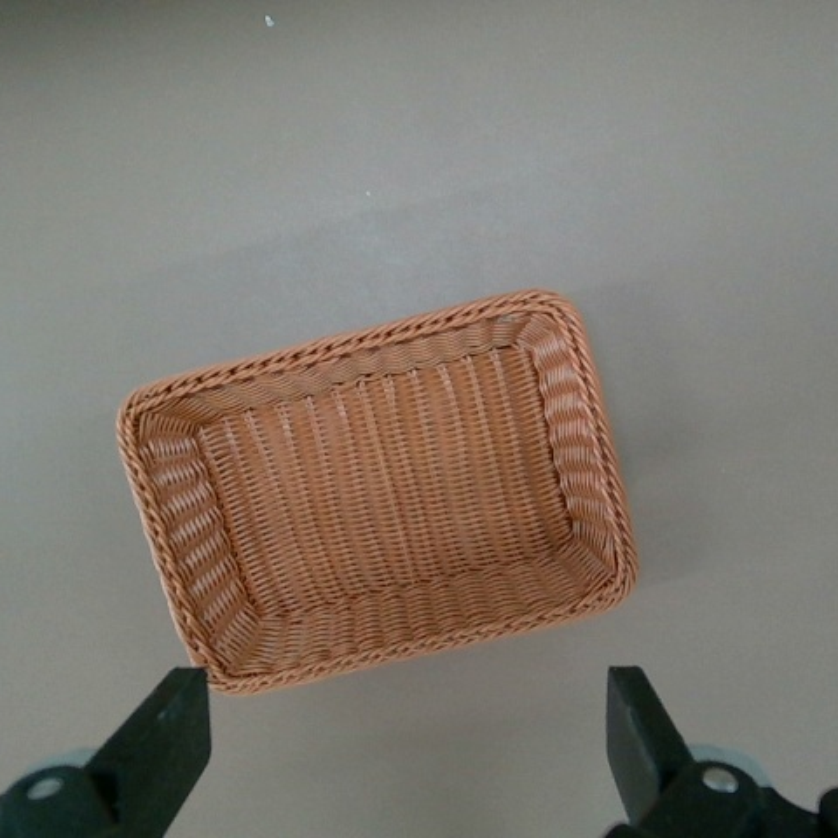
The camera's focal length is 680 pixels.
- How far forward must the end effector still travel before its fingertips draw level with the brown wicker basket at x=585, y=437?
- 0.337 m
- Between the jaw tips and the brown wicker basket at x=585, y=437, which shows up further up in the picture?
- The brown wicker basket at x=585, y=437
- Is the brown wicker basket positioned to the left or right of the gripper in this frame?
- Right
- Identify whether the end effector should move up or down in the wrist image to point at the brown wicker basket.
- Up
